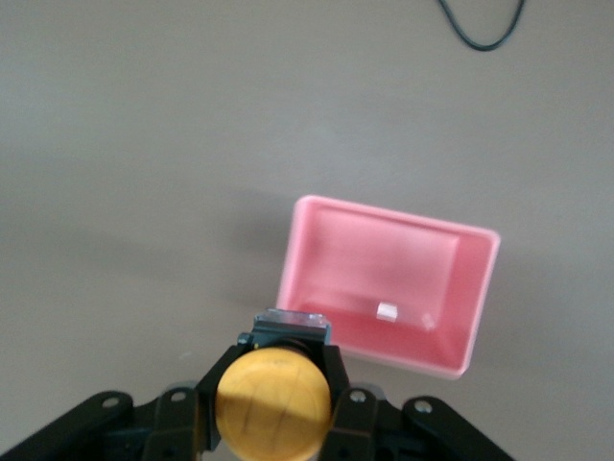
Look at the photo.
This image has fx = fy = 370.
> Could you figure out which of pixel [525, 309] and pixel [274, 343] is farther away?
pixel [525, 309]
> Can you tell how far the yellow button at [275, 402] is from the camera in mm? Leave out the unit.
117
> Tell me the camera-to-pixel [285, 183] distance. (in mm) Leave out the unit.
340
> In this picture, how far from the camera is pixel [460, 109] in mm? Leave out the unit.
315
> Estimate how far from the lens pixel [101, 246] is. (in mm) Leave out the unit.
370
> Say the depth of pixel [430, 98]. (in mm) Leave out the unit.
317
